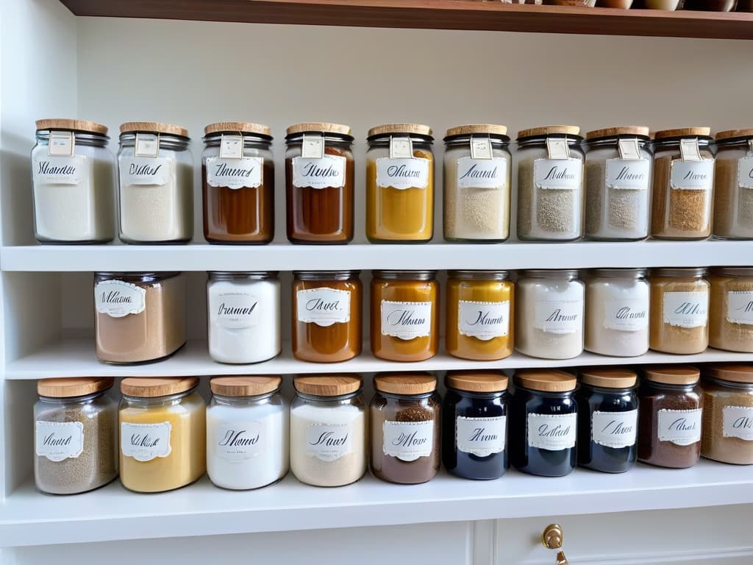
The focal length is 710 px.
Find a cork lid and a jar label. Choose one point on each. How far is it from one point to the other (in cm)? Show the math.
Cork lid: at (156, 385), depth ~ 87.2 cm
Jar label: at (234, 171), depth ~ 87.9 cm
Offset across the image ~ 27.9 cm
Depth offset = 87.9 - 87.2 = 0.7 cm
Distance = sqrt(offset across the image**2 + depth offset**2) = sqrt(27.9**2 + 0.7**2) = 27.9 cm
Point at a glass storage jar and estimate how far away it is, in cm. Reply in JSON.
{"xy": [72, 182], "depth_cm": 86.7}
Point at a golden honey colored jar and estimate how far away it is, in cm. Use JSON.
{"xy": [479, 315], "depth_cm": 91.0}
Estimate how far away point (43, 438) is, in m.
0.869
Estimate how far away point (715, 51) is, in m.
1.088
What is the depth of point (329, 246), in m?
0.889
